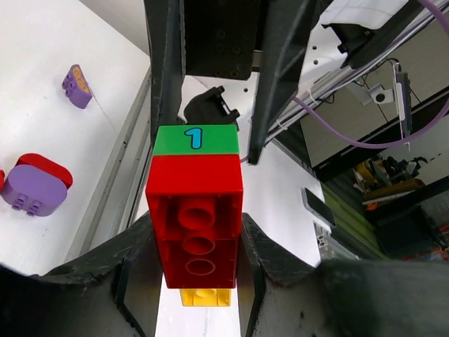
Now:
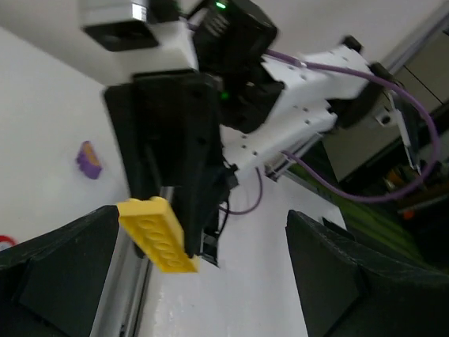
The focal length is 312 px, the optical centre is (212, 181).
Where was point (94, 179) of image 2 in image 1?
[80, 107]
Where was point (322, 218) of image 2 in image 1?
[304, 189]
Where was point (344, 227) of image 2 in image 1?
[323, 201]
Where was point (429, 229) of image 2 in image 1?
[389, 221]
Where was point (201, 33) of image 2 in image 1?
out of view
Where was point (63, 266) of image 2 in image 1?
on the gripper
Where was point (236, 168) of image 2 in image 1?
[238, 113]
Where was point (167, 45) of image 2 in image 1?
out of view
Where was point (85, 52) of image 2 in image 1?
out of view
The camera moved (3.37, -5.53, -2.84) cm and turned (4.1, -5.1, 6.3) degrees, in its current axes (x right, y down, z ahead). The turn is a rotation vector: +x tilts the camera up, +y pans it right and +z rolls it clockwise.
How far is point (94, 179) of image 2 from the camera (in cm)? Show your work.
In image 1: (80, 107)
Lens distortion: small
Without the rotation = (80, 107) rotated by (-4.1, 5.1, -6.3) degrees = (107, 145)
Parallax in y = 145 − 179 = -34 px
Pixels from centre = 145 − 181 = -36 px
Depth = (focal length × move down − pixels from centre × move ahead) / parallax = (312 × (-5.53) − (-36) × (-2.84)) / (-34) = (-1725.36 − 102.24) / (-34) = -1827.6 / (-34) = 53.8 cm
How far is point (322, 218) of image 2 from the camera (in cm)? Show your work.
In image 1: (304, 189)
Lens distortion: small
Without the rotation = (304, 189) rotated by (-4.1, 5.1, -6.3) degrees = (337, 200)
Parallax in y = 200 − 218 = -18 px
Pixels from centre = 200 − 181 = 19 px
Depth = (focal length × move down − pixels from centre × move ahead) / parallax = (312 × (-5.53) − 19 × (-2.84)) / (-18) = (-1725.36 − (-53.96)) / (-18) = -1671.4 / (-18) = 92.9 cm
